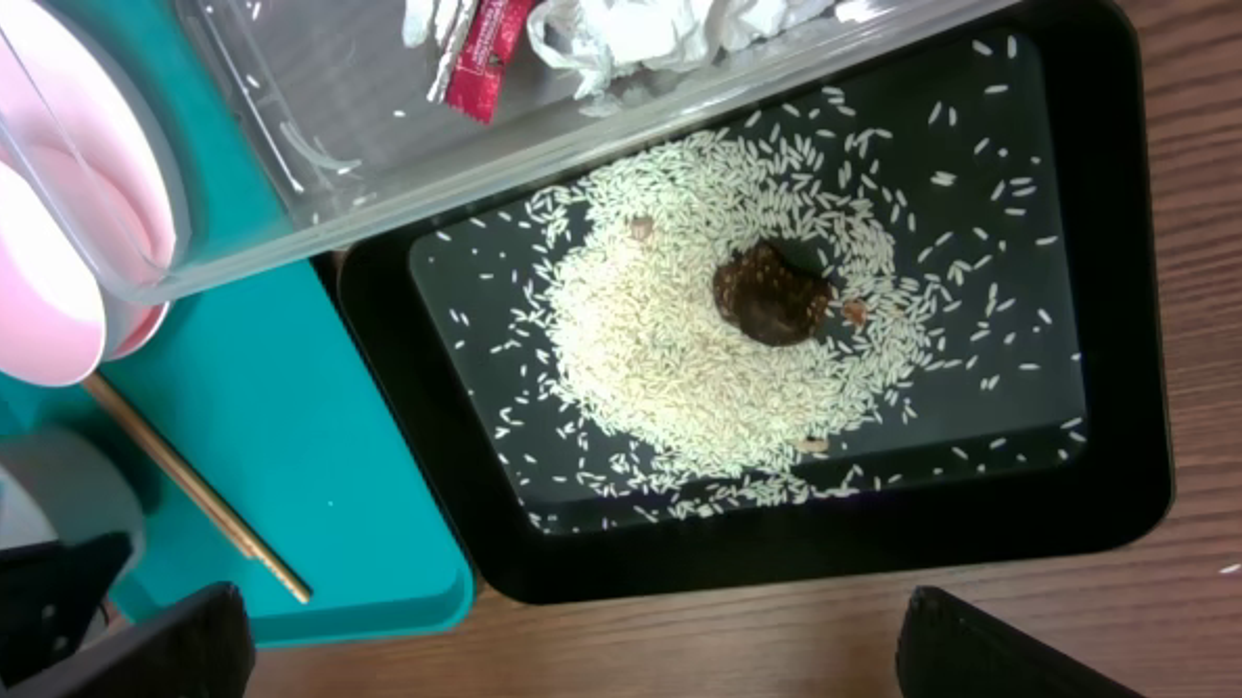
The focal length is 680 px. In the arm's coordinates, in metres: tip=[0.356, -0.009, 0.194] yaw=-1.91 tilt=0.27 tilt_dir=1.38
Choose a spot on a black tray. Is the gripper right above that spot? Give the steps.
Black tray: pixel (1071, 508)
Where the gripper would land: (706, 244)
Gap right in the image ≈ 0.147 m
Gap up in the image ≈ -0.085 m
Image right, in the arm's axes = (cos(yaw), sin(yaw)) = (cos(-1.91), sin(-1.91)) = (-0.333, -0.943)
Image up, in the arm's axes = (-sin(yaw), cos(yaw)) = (0.943, -0.333)
Move = gap right × image right + gap up × image up = 0.147 × (-0.333, -0.943) + (-0.085) × (0.943, -0.333) = (-0.129, -0.110) m
New position = tip + move = (0.356, -0.009) + (-0.129, -0.110) = (0.227, -0.119) m
Distance to move = √((-0.129)² + (-0.110)²) = 0.170 m
Lined up (within 0.02 m)? 0.170 ≥ 0.02, so no
